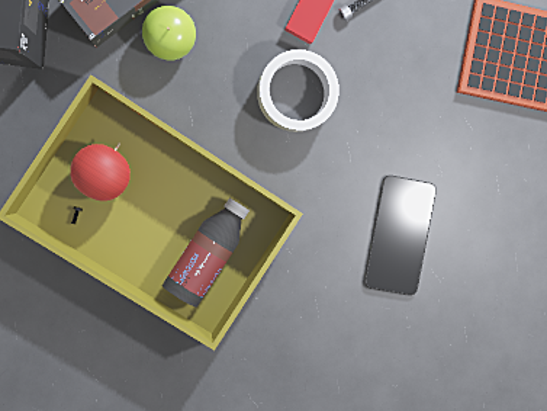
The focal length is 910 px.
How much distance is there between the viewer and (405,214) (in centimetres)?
120.1

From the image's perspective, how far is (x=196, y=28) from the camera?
1179 millimetres

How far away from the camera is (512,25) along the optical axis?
119.8cm

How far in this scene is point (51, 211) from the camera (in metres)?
1.167

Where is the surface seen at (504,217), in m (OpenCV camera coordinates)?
(0.315, 0.015, 1.222)

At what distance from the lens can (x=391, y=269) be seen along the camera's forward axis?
3.942 feet

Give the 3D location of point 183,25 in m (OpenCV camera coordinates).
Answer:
(-0.108, -0.217, 1.123)

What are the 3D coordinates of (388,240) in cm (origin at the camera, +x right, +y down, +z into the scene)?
(15.2, 4.6, 120.0)

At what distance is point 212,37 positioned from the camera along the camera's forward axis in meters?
1.181

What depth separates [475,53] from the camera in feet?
3.919

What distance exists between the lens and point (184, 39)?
1126 millimetres

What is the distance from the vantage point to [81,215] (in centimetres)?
117.1
